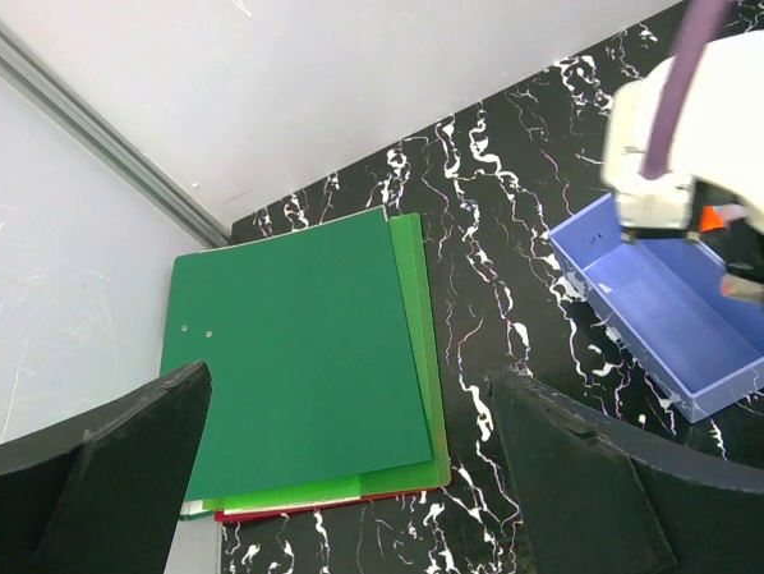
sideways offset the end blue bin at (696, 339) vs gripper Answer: The left-right offset of the end blue bin at (696, 339) with respect to the end effector is 26.9 cm right.
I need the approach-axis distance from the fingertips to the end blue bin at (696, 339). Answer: In the pointing direction, the distance still to close between the jaws and the end blue bin at (696, 339) is 15.5 cm.
